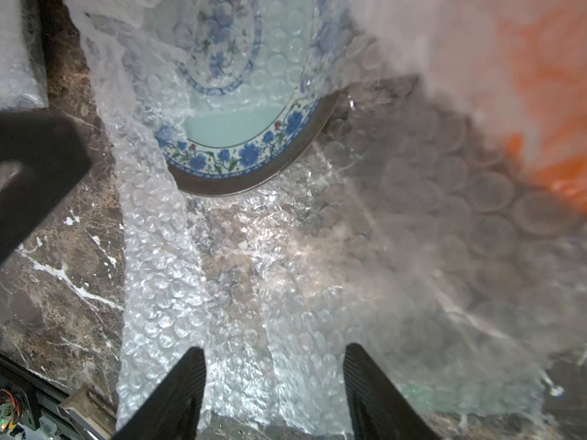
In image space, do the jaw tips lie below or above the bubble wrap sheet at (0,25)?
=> below
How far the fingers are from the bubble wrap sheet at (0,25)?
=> ~253 mm
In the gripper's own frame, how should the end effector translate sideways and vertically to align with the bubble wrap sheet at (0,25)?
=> 179 mm left, then 121 mm up
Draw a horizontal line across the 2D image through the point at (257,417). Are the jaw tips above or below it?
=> above
